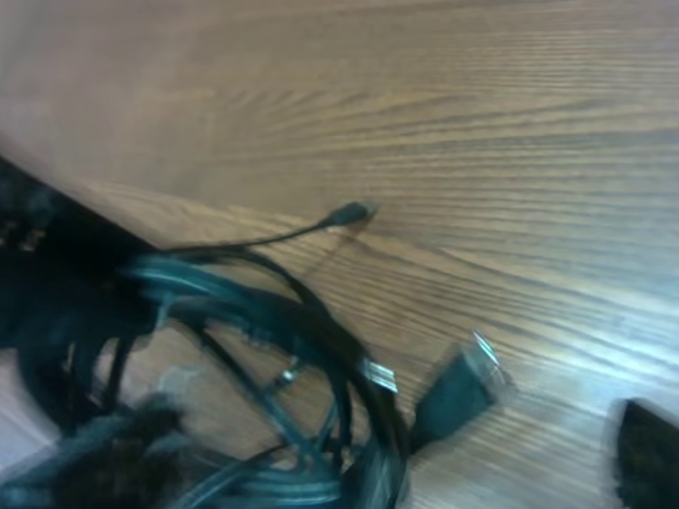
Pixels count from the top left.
Am I, at my fingertips, closer than 2 inches to the dark plug near x=470, y=386? Yes
